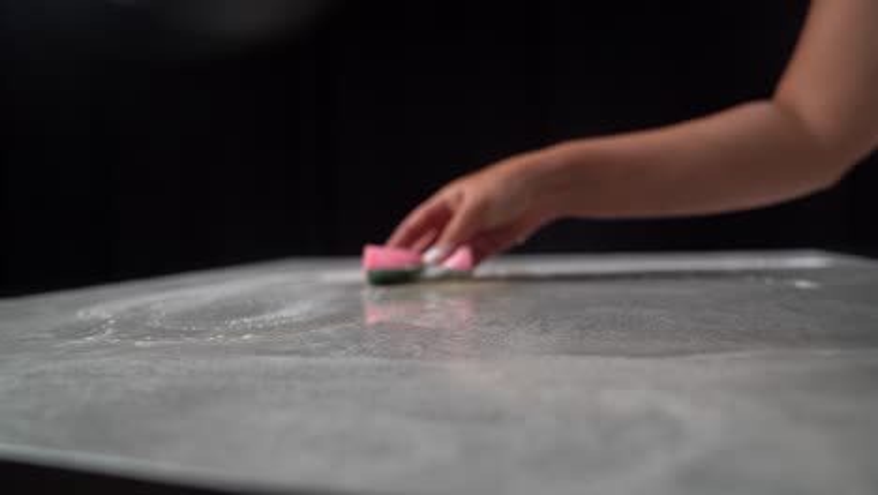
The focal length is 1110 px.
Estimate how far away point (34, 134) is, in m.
1.111
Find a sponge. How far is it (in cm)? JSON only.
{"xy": [411, 265], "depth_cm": 90.4}
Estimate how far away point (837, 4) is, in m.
0.815
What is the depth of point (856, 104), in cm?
83.3
